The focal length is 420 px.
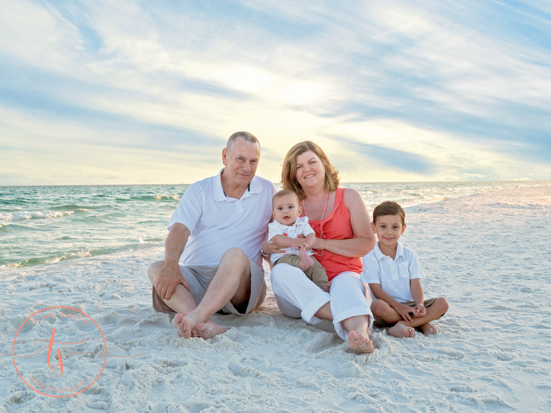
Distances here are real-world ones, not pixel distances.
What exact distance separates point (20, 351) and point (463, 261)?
5.60 m

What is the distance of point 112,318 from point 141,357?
113 cm

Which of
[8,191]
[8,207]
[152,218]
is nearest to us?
[152,218]

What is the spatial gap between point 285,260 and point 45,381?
1906 mm

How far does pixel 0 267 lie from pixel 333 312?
6.22 m

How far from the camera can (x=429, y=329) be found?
332 centimetres

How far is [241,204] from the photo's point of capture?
3.94 metres

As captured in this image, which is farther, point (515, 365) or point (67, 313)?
point (67, 313)

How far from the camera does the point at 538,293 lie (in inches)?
169

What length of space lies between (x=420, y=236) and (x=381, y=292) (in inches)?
238

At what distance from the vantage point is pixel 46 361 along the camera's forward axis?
114 inches

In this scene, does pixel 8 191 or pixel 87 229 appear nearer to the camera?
pixel 87 229

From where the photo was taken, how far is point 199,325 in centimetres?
316

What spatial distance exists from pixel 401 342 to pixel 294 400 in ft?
3.91

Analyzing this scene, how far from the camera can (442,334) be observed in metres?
3.30

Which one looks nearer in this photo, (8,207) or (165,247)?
(165,247)

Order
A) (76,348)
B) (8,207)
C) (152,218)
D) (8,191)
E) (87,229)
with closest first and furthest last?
(76,348), (87,229), (152,218), (8,207), (8,191)

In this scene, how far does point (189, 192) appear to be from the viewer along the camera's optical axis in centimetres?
394

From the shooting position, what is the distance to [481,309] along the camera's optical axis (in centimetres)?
392

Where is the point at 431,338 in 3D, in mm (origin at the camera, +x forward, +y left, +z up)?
(3225, -1212, -1028)

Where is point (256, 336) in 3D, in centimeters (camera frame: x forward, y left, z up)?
(334, 15, -104)

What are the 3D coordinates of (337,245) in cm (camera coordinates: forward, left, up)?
(369, -55, -35)

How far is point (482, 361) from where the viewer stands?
2.73 metres
